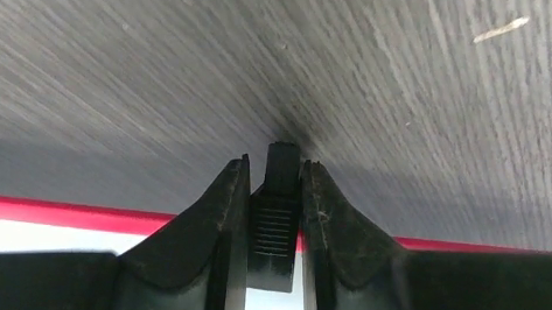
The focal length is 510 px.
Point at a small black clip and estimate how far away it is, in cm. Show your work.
Pixel: (276, 215)
Edge pixels: (271, 290), (278, 142)
Size in pixels = sqrt((278 - 271)^2 + (290 - 142)^2) = 148 px
Actual size ≈ 4.0 cm
Depth = focal length * actual size / size in pixels = 510 * 4.0 / 148 = 13.8 cm
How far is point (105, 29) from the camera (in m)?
0.12
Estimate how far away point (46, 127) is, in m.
0.17
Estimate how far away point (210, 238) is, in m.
0.08
